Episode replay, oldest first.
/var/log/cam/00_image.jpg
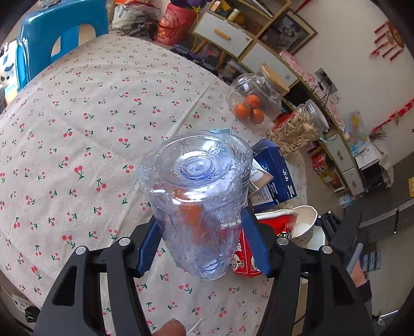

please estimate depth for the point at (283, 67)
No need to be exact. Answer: 79 cm
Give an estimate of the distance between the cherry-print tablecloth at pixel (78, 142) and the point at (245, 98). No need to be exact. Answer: 33 cm
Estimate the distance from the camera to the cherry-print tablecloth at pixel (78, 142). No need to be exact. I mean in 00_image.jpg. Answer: 17 cm
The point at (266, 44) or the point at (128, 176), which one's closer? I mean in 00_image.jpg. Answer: The point at (128, 176)
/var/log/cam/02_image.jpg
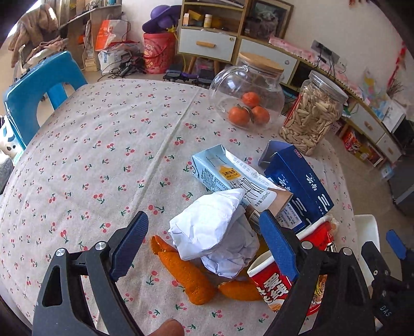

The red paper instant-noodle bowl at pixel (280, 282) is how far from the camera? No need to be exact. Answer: 10 cm
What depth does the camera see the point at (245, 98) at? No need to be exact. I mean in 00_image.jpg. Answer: 31 cm
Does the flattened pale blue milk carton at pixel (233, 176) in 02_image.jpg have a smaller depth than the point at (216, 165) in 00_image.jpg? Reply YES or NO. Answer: NO
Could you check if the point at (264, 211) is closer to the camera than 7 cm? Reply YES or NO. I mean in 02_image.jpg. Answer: NO
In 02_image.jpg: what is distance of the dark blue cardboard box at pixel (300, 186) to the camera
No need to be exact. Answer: 17 cm
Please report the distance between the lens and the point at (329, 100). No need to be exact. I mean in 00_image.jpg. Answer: 85 cm
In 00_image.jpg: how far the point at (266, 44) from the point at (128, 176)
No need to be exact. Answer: 115 cm
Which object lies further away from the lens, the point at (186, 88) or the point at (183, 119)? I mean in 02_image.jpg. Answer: The point at (186, 88)
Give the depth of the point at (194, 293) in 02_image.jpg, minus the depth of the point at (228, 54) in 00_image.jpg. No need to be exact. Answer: -76 cm
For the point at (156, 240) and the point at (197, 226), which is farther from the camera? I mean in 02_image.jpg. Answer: The point at (156, 240)
